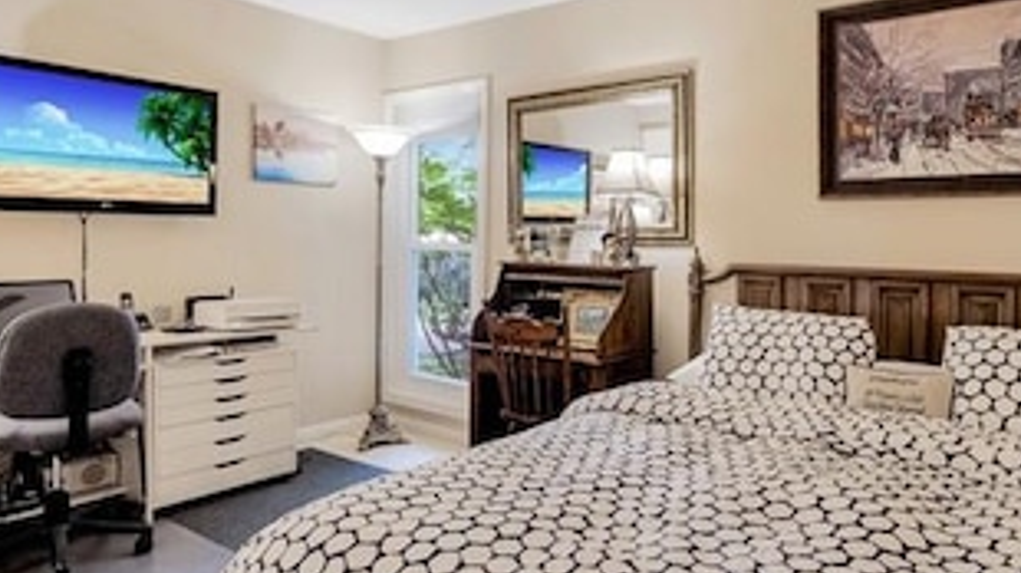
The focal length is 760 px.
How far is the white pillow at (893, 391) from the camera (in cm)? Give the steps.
Opposite edges: (846, 381), (951, 394)
Real size ≈ 34.1 cm
Size in pixels = √((951 - 846)² + (394 - 381)²) = 106 px
Depth = focal length · real size / size in pixels = 760 · 34.1 / 106 = 244.5 cm
